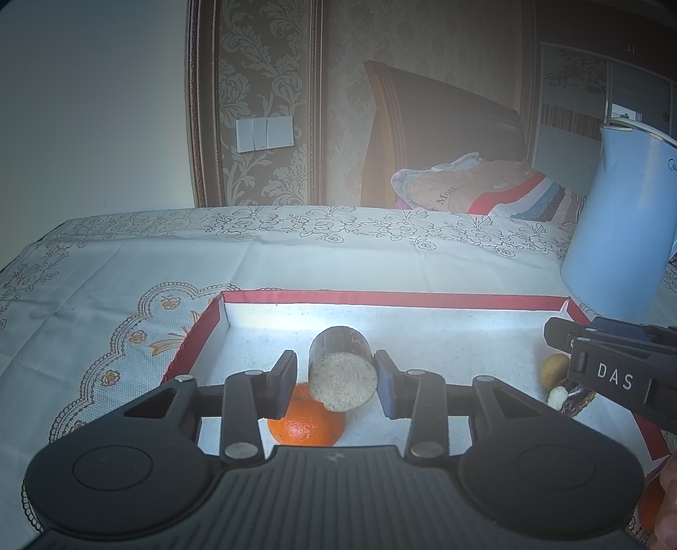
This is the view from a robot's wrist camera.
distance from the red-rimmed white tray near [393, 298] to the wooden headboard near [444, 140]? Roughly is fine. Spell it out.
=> one thousand two hundred seventy-two millimetres
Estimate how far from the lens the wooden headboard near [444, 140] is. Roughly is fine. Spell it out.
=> one thousand two hundred fifty-four millimetres
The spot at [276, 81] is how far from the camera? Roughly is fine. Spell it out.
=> seven hundred thirty-two millimetres
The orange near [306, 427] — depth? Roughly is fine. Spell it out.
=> one hundred forty-nine millimetres
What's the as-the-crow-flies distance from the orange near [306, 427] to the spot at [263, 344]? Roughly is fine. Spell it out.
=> one hundred one millimetres
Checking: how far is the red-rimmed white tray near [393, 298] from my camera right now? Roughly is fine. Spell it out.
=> two hundred forty-nine millimetres
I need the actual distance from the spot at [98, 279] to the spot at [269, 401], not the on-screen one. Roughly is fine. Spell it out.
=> three hundred forty-nine millimetres
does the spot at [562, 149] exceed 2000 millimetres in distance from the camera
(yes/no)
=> yes
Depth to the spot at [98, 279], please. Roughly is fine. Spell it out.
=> three hundred fourteen millimetres
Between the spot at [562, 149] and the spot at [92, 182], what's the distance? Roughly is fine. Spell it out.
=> three thousand eight hundred twenty-one millimetres
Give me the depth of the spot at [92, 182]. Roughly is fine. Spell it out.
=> five hundred eighty millimetres
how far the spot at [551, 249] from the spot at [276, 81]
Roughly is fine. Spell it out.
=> seven hundred seventy-three millimetres
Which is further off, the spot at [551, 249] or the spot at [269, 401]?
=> the spot at [551, 249]
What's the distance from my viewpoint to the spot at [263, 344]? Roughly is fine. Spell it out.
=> two hundred thirty-eight millimetres
